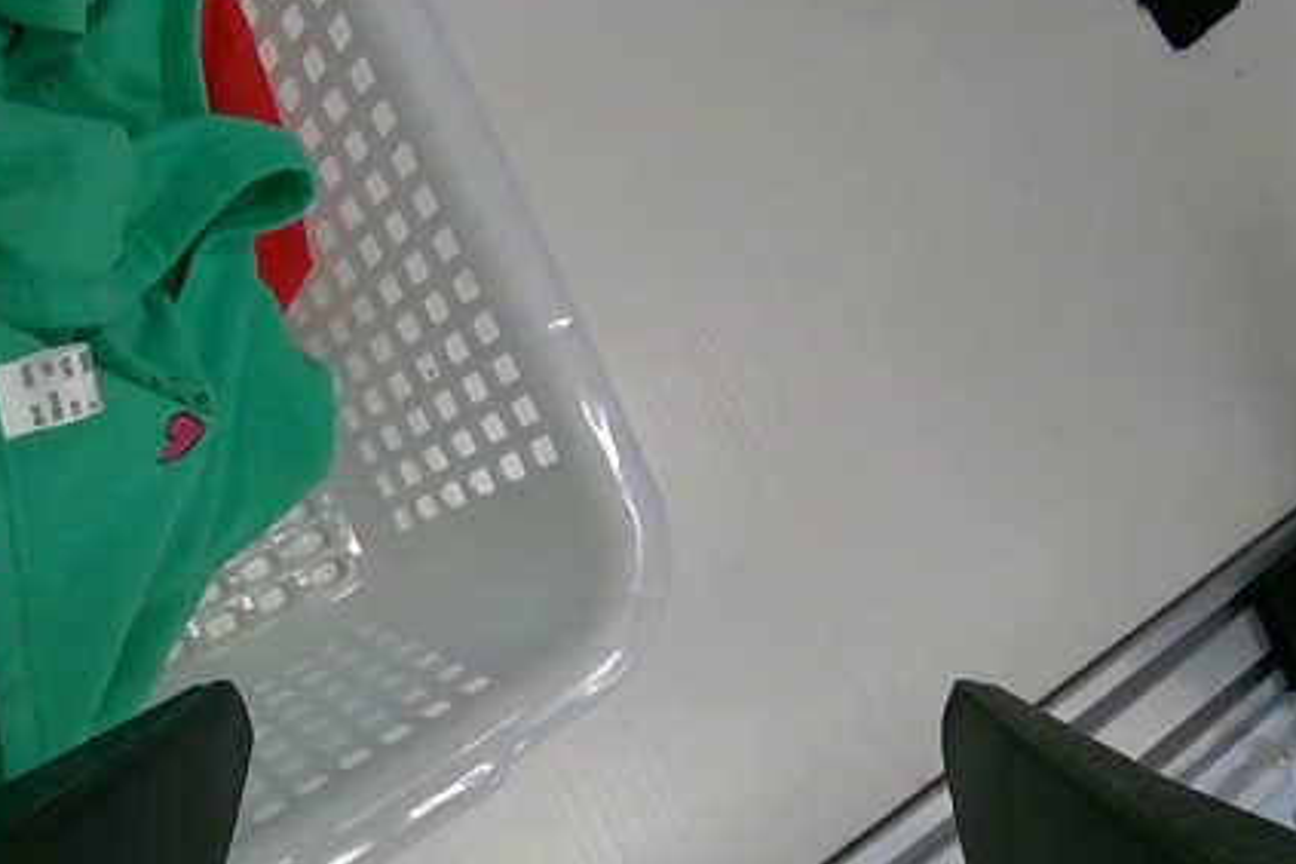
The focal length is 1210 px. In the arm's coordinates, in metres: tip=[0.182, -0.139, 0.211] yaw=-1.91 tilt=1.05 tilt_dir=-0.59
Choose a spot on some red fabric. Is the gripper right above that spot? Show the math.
Red fabric: at (234, 72)
Spot straight below the gripper: (362, 705)
Offset right in the image ≈ -0.031 m
Offset up in the image ≈ 0.149 m
Image right, in the arm's axes = (cos(yaw), sin(yaw)) = (cos(-1.91), sin(-1.91)) = (-0.333, -0.943)
Image up, in the arm's axes = (-sin(yaw), cos(yaw)) = (0.943, -0.333)
Move = offset right × image right + offset up × image up = -0.031 × (-0.333, -0.943) + 0.149 × (0.943, -0.333) = (0.151, -0.020) m
Target = tip + move = (0.182, -0.139) + (0.151, -0.020) = (0.333, -0.159) m
Length of the move = √(0.151² + (-0.020)²) = 0.152 m
Lined up (within 0.02 m)? 0.152 ≥ 0.02, so no
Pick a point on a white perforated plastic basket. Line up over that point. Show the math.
White perforated plastic basket: at (445, 608)
Spot straight below the gripper: (362, 705)
Offset right in the image ≈ 0.027 m
Offset up in the image ≈ 0.025 m
Image right, in the arm's axes = (cos(yaw), sin(yaw)) = (cos(-1.91), sin(-1.91)) = (-0.333, -0.943)
Image up, in the arm's axes = (-sin(yaw), cos(yaw)) = (0.943, -0.333)
Move = offset right × image right + offset up × image up = 0.027 × (-0.333, -0.943) + 0.025 × (0.943, -0.333) = (0.015, -0.034) m
Target = tip + move = (0.182, -0.139) + (0.015, -0.034) = (0.197, -0.173) m
Length of the move = √(0.015² + (-0.034)²) = 0.037 m
Already lined up (within 0.02 m)? 0.037 ≥ 0.02, so no
